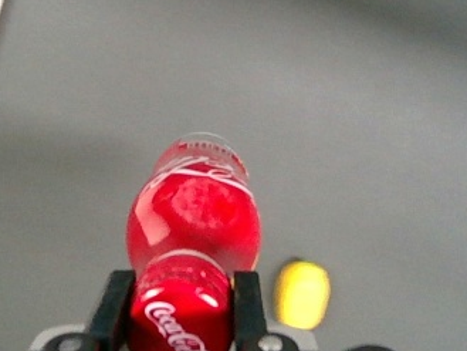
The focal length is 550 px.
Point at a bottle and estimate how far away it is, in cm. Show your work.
Location: (193, 230)
Edge pixels: (129, 257), (256, 257)
Size in the image = 256 - 129 = 127 px
Real size: about 4.3 cm
Distance = focal length * real size / size in the image = 550 * 4.3 / 127 = 18.6 cm
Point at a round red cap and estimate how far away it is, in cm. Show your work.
Location: (180, 319)
Edge pixels: (131, 316), (230, 316)
Size in the image = 230 - 131 = 99 px
Real size: about 2.4 cm
Distance = focal length * real size / size in the image = 550 * 2.4 / 99 = 13.3 cm
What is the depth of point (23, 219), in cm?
63.1
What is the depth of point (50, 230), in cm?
63.3
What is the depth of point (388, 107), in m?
0.626
